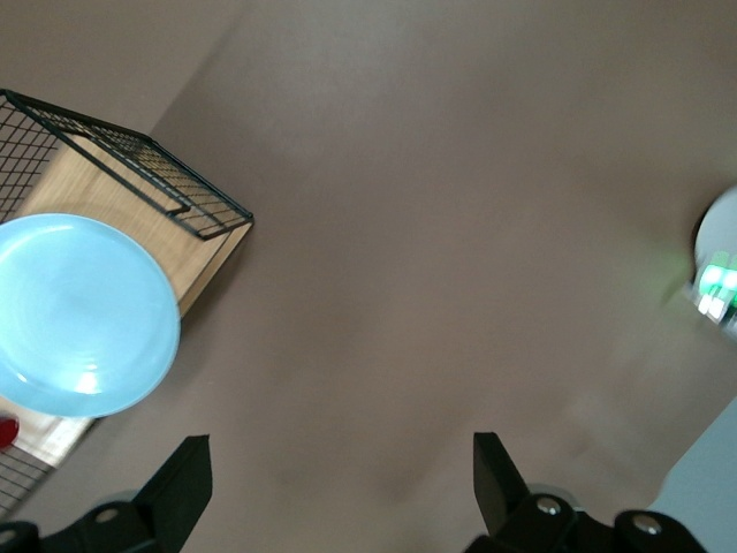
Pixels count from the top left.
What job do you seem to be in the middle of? I seem to be putting a plate into a rack or taking it out, though one image can't show which.
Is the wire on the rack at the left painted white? No, the wire on that rack is dark, close to black.
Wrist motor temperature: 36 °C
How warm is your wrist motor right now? My wrist motor is at 36 °C.
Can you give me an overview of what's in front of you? I see a plain brownish-grey surface with a dark wire and wood rack on the left, and a light blue plate over it. A bit of something red shows at the left edge, and a pale round object with glowing green lights is at the right edge. My two dark gripper fingers are at the bottom, with a pale blue area in the lower right corner.
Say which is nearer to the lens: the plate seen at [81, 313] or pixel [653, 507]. the plate seen at [81, 313]
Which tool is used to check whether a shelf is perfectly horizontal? A spirit level
